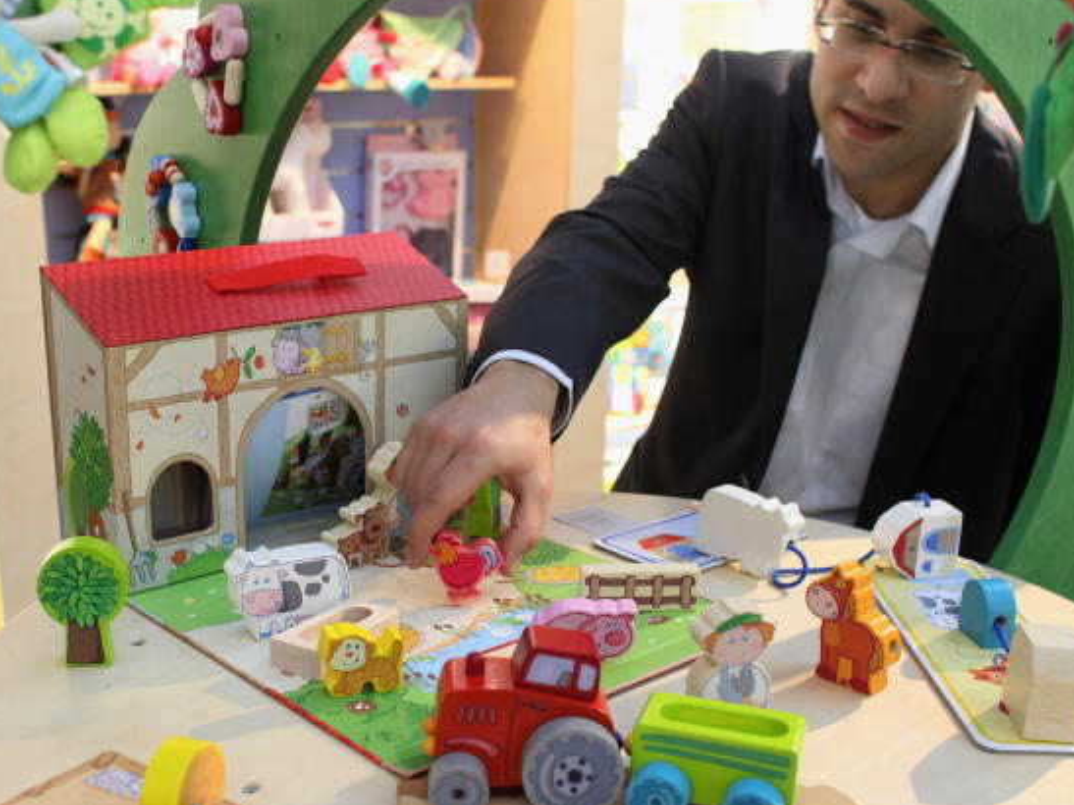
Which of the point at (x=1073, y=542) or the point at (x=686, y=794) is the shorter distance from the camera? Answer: point at (x=686, y=794)
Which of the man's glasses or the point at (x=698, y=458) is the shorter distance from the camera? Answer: man's glasses
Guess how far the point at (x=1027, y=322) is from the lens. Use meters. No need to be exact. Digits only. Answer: 1.6
